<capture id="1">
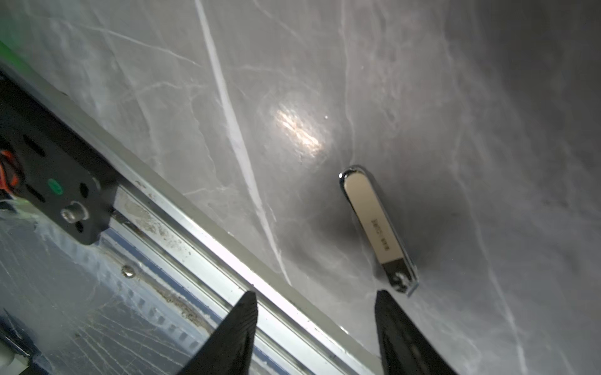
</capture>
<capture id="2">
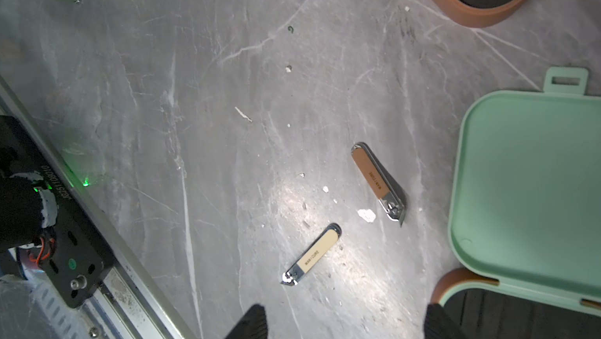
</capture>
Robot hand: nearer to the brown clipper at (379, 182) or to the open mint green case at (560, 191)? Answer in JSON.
{"answer": "brown clipper"}

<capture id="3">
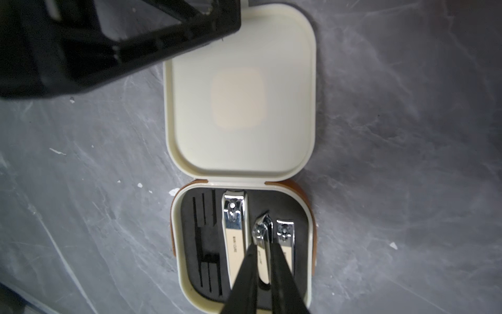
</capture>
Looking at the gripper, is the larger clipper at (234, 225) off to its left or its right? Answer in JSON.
{"answer": "left"}

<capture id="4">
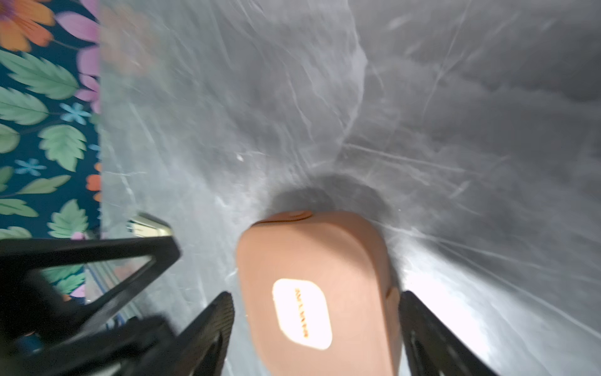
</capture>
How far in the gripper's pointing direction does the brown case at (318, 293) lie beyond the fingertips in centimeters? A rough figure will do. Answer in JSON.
{"answer_cm": 2}

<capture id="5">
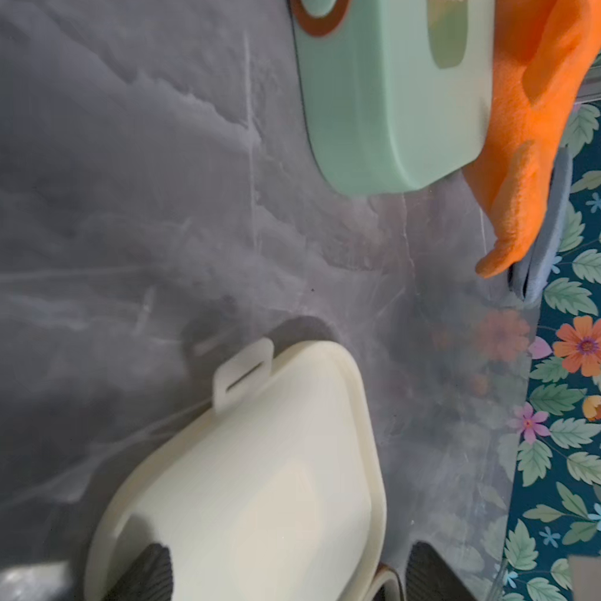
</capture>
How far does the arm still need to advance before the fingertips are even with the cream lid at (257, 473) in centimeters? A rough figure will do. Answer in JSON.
{"answer_cm": 3}

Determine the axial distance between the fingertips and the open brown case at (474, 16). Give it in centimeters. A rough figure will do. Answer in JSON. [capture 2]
{"answer_cm": 12}

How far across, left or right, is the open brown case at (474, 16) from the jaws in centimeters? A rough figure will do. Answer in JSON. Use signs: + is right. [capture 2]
{"right_cm": 8}

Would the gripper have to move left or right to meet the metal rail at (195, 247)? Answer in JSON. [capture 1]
{"answer": "left"}

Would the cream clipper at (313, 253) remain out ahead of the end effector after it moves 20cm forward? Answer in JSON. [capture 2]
{"answer": false}

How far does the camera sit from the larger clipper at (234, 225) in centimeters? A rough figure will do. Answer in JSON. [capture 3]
{"answer_cm": 13}

